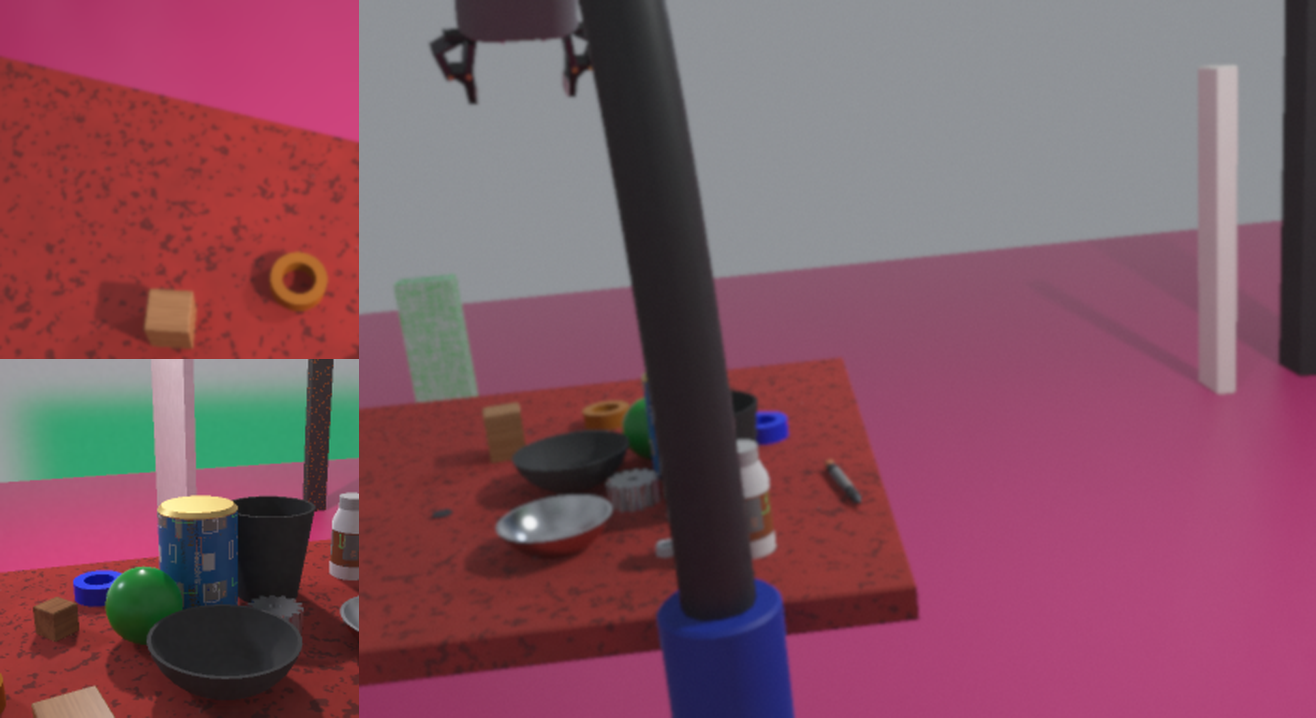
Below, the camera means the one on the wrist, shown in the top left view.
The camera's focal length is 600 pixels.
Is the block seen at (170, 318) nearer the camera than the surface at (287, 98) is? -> Yes.
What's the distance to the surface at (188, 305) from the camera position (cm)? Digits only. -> 50.6
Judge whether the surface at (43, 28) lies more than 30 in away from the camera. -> Yes.
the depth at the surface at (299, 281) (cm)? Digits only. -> 56.3
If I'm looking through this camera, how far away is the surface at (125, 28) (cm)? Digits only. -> 168.0
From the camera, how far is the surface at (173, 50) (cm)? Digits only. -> 162.3
